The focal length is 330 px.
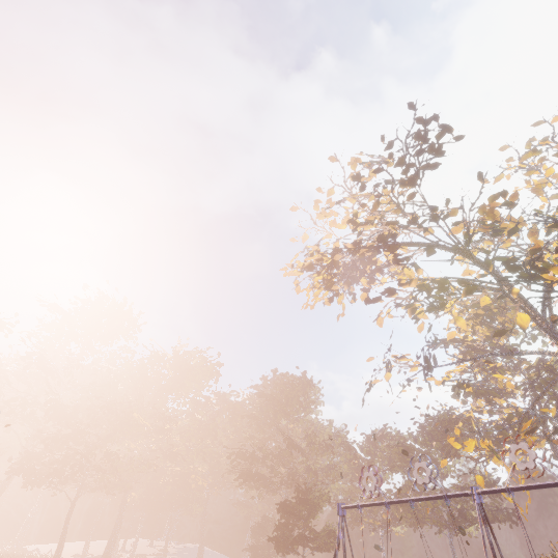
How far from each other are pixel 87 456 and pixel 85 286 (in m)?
29.4

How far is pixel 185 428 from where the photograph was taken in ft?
205

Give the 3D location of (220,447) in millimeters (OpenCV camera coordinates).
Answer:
(-11690, 34372, 70549)

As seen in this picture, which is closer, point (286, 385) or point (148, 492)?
point (286, 385)

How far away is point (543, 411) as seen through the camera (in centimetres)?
2099

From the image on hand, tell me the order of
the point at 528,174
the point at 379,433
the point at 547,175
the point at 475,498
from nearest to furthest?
the point at 475,498, the point at 528,174, the point at 547,175, the point at 379,433

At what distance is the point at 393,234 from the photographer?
20857 mm

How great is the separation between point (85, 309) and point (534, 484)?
68.8m

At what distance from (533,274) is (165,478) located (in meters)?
85.7

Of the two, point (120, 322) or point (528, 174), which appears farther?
point (120, 322)

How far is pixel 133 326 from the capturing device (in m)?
68.7

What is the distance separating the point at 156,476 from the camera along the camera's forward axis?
7433 cm

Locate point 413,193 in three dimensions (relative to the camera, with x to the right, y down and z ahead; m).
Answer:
(7.87, -5.01, 18.65)

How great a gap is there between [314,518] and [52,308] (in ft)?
182

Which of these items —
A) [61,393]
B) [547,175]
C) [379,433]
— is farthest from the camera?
[61,393]

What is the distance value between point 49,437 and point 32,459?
315 inches

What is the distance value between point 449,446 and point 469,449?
853 inches

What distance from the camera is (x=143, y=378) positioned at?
200ft

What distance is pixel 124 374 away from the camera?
205 ft

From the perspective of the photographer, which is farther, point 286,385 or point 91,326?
point 91,326

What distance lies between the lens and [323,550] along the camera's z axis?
110 ft

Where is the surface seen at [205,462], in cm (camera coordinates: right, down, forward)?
(-1282, 3265, 6196)

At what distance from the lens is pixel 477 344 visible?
150 feet
